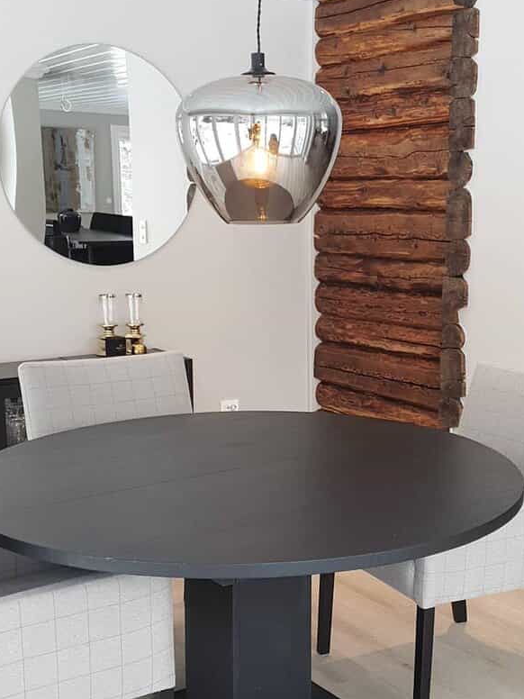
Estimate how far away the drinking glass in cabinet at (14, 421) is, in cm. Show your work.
Endpoints: (12, 398), (17, 443)
Real span ≈ 18.5 cm
Span in the image = √((17 − 12)² + (443 − 398)²) = 45 px
Focal length ≈ 1000 px
Distance from the camera = focal length × real span / span in the image = 1000 × 18.5 / 45 = 411.1 cm
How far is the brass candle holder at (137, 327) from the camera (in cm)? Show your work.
Endpoints: (132, 292), (137, 354)
Real span ≈ 27.4 cm
Span in the image = √((137 − 132)² + (354 − 292)²) = 62 px
Distance from the camera = focal length × real span / span in the image = 1000 × 27.4 / 62 = 441.9 cm
